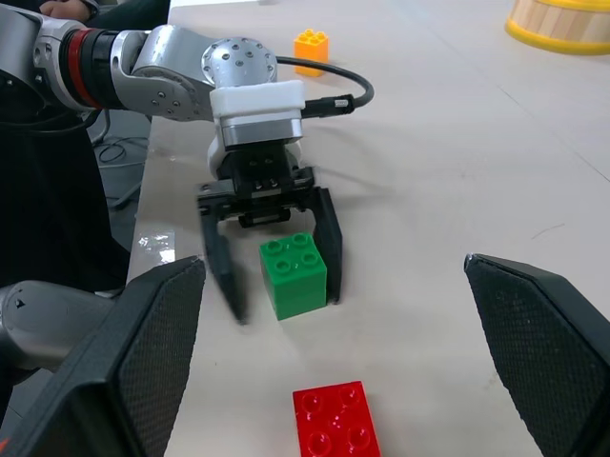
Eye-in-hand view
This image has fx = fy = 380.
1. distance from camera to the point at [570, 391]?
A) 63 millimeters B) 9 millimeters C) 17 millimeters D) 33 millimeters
A)
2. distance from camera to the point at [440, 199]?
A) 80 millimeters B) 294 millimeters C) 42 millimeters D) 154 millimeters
B)
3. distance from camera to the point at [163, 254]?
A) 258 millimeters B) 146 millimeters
A)
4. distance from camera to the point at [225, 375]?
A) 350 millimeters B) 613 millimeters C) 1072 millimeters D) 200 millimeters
D)
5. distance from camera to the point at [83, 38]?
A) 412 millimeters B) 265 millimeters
B)
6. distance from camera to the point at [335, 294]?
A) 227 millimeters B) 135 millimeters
A)
